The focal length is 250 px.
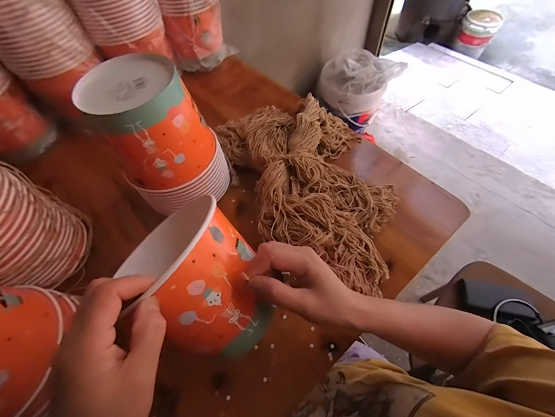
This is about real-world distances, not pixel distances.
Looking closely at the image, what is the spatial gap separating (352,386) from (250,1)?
3.510 ft

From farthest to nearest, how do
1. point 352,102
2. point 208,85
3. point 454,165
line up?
point 454,165, point 352,102, point 208,85

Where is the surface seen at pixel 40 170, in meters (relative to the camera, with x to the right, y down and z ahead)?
(-0.540, -0.086, 0.578)

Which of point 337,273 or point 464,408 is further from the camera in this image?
point 337,273

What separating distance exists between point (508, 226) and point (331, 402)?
4.060ft

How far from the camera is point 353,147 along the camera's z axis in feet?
1.693

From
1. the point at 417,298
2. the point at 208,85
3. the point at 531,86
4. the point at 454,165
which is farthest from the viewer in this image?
the point at 531,86

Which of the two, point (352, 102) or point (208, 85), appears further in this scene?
point (352, 102)

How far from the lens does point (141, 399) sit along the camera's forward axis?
171 mm

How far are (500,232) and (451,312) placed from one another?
1.074m

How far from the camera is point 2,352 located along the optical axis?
0.812 feet

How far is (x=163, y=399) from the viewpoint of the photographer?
0.325 meters

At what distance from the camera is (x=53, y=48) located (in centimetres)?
46.9

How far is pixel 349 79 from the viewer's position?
3.520ft

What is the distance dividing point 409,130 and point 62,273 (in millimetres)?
1639

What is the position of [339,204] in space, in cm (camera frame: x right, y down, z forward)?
(10.1, -0.6, 41.4)

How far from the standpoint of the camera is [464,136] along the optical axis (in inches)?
62.84

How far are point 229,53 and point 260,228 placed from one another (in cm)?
59.8

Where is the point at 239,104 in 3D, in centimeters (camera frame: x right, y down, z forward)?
(-9.6, -25.9, 63.3)

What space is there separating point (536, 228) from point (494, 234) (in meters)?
0.212

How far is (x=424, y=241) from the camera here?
0.413 metres

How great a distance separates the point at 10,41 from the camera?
1.457 ft

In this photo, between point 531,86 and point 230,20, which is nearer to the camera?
point 230,20
